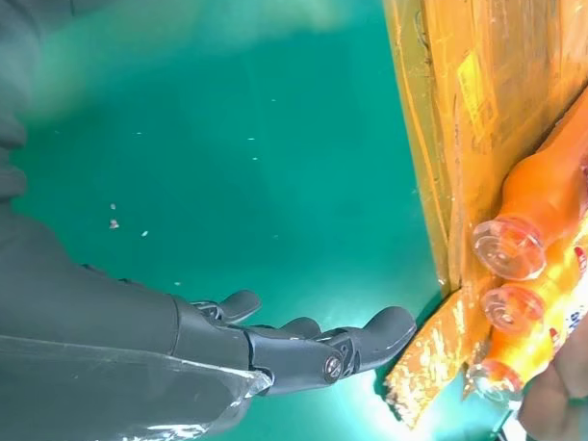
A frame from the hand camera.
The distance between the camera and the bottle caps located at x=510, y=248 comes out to 37.0 cm.
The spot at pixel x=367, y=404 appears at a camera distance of 37.3 cm.
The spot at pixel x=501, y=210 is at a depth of 39.7 cm.
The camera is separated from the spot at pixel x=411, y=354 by 38.1 cm.
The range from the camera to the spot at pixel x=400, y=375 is 38.1 cm.
